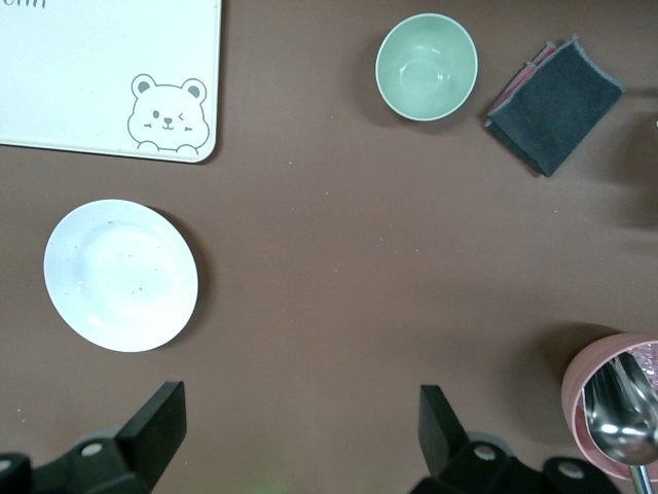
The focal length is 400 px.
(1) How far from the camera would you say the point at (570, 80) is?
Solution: 50.1 centimetres.
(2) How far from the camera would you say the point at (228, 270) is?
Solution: 58.9 centimetres.
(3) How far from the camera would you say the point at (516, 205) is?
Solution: 54.7 centimetres.
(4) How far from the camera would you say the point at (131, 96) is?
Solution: 54.5 centimetres.
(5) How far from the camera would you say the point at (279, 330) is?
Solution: 60.3 centimetres.
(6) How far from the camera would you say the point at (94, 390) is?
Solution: 64.0 centimetres.
